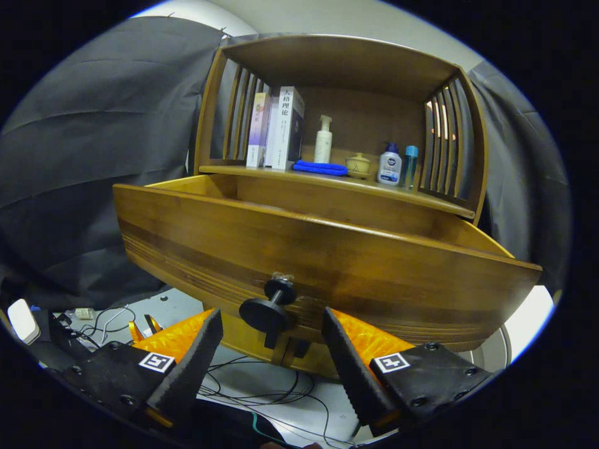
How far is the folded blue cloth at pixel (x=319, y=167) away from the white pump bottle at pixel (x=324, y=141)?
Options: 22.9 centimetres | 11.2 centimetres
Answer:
11.2 centimetres
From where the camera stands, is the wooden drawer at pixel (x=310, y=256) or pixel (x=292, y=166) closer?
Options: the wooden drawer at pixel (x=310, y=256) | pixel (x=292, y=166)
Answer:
the wooden drawer at pixel (x=310, y=256)
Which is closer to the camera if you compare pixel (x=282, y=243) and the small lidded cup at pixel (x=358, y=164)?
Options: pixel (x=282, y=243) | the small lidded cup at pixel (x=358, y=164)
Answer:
pixel (x=282, y=243)
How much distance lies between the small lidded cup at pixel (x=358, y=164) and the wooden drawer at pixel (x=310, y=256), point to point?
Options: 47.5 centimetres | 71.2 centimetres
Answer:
47.5 centimetres
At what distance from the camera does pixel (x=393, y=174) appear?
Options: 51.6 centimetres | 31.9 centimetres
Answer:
51.6 centimetres
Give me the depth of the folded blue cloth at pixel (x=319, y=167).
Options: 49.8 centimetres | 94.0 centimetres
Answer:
49.8 centimetres
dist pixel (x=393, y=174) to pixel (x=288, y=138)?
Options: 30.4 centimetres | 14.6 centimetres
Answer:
30.4 centimetres
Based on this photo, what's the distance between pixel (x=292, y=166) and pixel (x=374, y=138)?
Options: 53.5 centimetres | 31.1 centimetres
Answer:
31.1 centimetres
